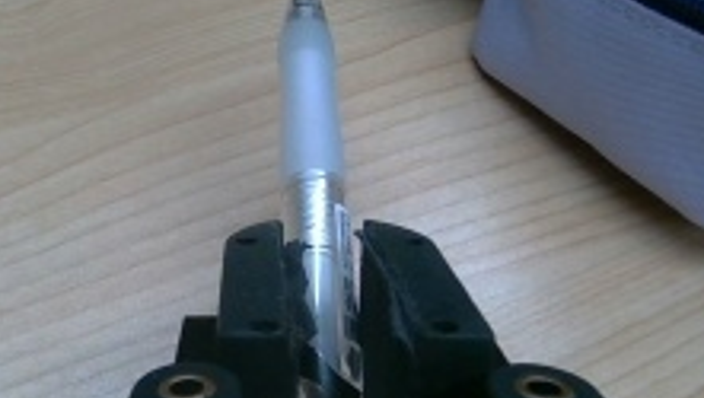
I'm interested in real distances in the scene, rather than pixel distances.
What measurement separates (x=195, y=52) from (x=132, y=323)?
0.086 metres

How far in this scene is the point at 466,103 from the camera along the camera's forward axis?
0.626 feet

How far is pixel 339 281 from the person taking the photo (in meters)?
0.102

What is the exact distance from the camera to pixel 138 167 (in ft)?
0.527

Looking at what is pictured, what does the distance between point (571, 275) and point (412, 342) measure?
0.299ft

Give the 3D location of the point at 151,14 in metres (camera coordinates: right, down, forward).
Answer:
(-0.058, -0.054, 0.198)

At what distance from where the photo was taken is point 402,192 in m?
0.167

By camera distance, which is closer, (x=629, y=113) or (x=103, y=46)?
(x=629, y=113)

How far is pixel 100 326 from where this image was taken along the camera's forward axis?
5.23 inches

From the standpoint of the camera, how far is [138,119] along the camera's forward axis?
17.0cm

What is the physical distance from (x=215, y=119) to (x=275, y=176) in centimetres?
2.4

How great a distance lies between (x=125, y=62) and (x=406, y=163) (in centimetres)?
8.0

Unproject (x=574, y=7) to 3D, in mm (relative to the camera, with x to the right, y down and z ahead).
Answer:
(49, -42, 165)

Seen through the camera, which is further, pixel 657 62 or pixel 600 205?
pixel 600 205

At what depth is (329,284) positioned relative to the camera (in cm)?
10.1

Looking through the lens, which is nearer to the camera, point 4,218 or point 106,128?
point 4,218

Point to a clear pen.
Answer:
(313, 132)

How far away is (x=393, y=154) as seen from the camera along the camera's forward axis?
17.5cm
